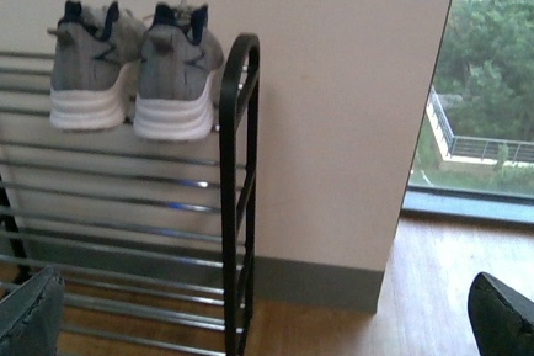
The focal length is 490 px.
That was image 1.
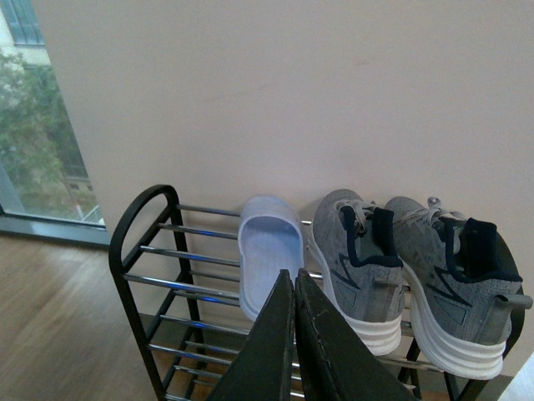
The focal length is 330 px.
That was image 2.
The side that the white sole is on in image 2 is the right.
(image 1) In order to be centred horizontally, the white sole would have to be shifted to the right.
